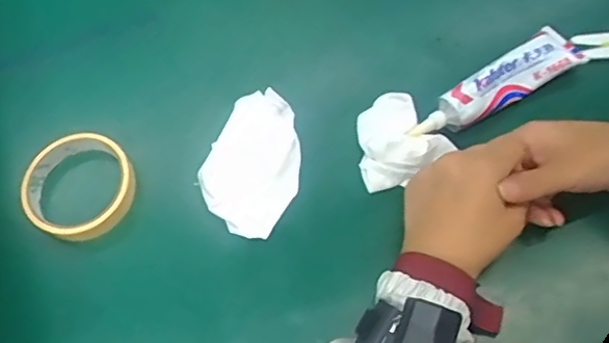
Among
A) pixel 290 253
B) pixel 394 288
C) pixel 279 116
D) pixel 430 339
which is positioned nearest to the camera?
pixel 430 339

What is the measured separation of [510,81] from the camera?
0.505 metres

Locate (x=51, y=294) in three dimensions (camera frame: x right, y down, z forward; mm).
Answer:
(-208, 101, 492)

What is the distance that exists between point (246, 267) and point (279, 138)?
0.113 metres

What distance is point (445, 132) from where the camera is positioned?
48.9cm

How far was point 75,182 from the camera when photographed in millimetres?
497

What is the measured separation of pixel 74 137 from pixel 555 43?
0.418 meters

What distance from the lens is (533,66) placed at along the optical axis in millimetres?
505

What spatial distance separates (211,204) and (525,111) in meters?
0.274

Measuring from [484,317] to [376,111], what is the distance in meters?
0.180

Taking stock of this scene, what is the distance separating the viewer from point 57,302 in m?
0.486

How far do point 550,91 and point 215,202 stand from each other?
298mm

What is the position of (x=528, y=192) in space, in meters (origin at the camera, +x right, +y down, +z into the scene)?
(0.153, 0.015, 0.410)

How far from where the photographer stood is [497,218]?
0.416 m

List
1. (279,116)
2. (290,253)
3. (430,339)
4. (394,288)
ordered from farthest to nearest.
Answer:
(279,116)
(290,253)
(394,288)
(430,339)

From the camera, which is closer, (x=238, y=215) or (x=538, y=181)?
(x=538, y=181)

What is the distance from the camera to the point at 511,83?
50.5cm

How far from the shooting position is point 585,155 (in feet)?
1.342

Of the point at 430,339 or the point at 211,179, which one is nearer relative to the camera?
the point at 430,339

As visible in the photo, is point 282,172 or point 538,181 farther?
point 282,172

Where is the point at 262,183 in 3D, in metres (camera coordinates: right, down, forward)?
(-0.034, 0.010, 0.490)

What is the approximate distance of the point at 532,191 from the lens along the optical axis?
410 mm

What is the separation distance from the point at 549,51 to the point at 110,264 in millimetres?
410
